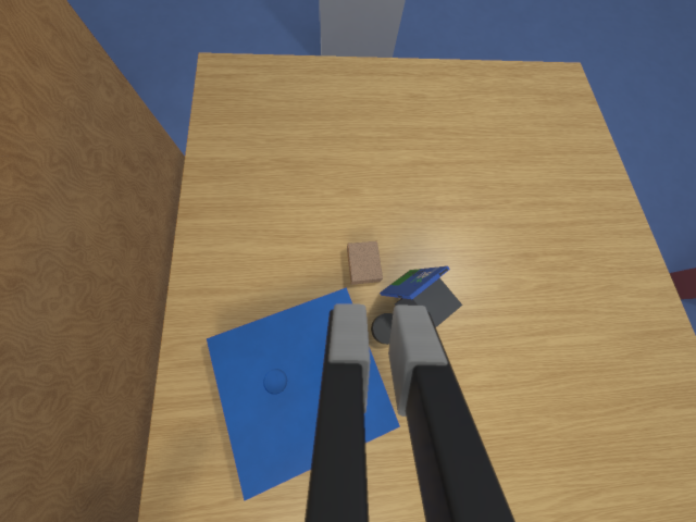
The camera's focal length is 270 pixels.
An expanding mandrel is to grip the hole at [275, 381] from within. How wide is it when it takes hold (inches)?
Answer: 1
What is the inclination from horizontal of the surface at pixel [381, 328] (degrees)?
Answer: 0
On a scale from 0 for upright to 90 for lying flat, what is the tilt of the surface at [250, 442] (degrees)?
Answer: 90
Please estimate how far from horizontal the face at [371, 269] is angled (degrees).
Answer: 0
